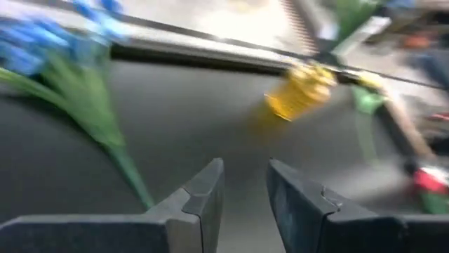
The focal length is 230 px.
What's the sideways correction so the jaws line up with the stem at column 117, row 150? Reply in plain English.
About 0.131 m to the left, I think.
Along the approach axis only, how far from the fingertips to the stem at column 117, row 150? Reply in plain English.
Roughly 0.130 m.
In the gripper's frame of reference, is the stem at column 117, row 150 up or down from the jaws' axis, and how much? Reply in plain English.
Move the gripper 0.053 m down.
